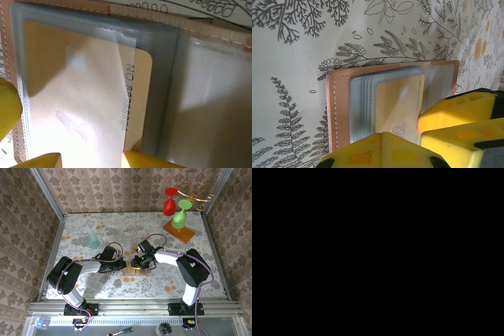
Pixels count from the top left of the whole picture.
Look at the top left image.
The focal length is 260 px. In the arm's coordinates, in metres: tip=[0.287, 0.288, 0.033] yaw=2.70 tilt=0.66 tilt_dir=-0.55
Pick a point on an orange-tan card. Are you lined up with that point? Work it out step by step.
Orange-tan card: pixel (138, 98)
Spot straight below the gripper: (103, 153)
Offset right in the picture ≈ 0.012 m
Offset up in the picture ≈ 0.028 m
Picture right, in the arm's axes = (cos(yaw), sin(yaw)) = (cos(2.70), sin(2.70)) = (-0.904, 0.427)
Picture up, in the arm's axes = (-sin(yaw), cos(yaw)) = (-0.427, -0.904)
Move = offset right × picture right + offset up × picture up = 0.012 × (-0.904, 0.427) + 0.028 × (-0.427, -0.904) = (-0.023, -0.020) m
Target = tip + move = (0.287, 0.288) + (-0.023, -0.020) = (0.264, 0.268) m
Distance to move = √((-0.023)² + (-0.020)²) = 0.030 m
Lined up (within 0.02 m)? 0.030 ≥ 0.02, so no
